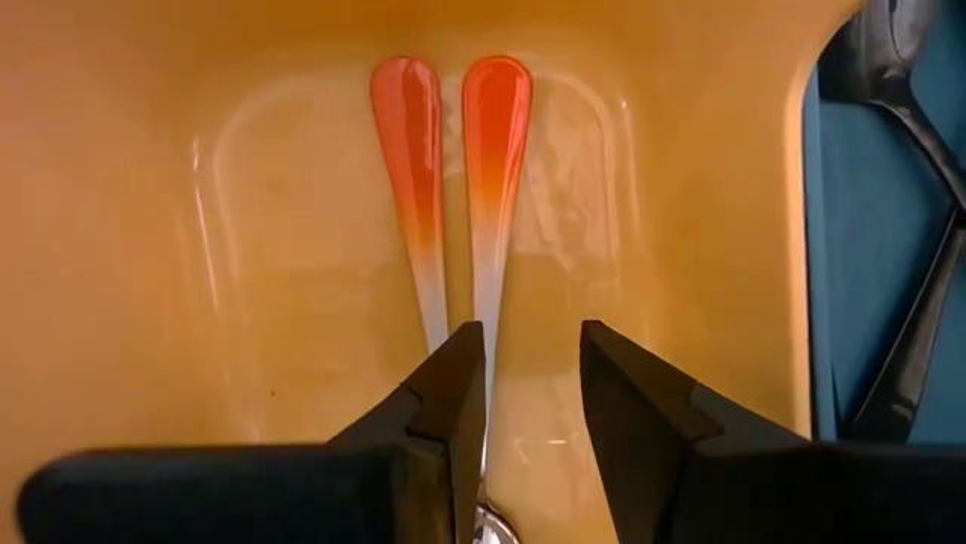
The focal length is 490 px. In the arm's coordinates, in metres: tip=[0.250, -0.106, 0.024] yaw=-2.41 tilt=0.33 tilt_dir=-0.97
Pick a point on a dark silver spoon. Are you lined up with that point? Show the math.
Dark silver spoon: pixel (870, 53)
Going straight down, the gripper lands at: (516, 337)
Error right in the image ≈ 0.092 m
Error up in the image ≈ 0.074 m
Image right, in the arm's axes = (cos(yaw), sin(yaw)) = (cos(-2.41), sin(-2.41)) = (-0.744, -0.668)
Image up, in the arm's axes = (-sin(yaw), cos(yaw)) = (0.668, -0.744)
Move = error right × image right + error up × image up = 0.092 × (-0.744, -0.668) + 0.074 × (0.668, -0.744) = (-0.019, -0.117) m
Target = tip + move = (0.250, -0.106) + (-0.019, -0.117) = (0.231, -0.223) m
Distance to move = √((-0.019)² + (-0.117)²) = 0.119 m
Lined up (within 0.02 m)? 0.119 ≥ 0.02, so no
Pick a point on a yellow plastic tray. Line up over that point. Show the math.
Yellow plastic tray: pixel (209, 324)
Going straight down, the gripper lands at: (516, 337)
Error right in the image ≈ -0.080 m
Error up in the image ≈ 0.004 m
Image right, in the arm's axes = (cos(yaw), sin(yaw)) = (cos(-2.41), sin(-2.41)) = (-0.744, -0.668)
Image up, in the arm's axes = (-sin(yaw), cos(yaw)) = (0.668, -0.744)
Move = error right × image right + error up × image up = -0.080 × (-0.744, -0.668) + 0.004 × (0.668, -0.744) = (0.062, 0.050) m
Target = tip + move = (0.250, -0.106) + (0.062, 0.050) = (0.312, -0.056) m
Distance to move = √(0.062² + 0.050²) = 0.080 m
Already lined up (within 0.02 m)? 0.080 ≥ 0.02, so no
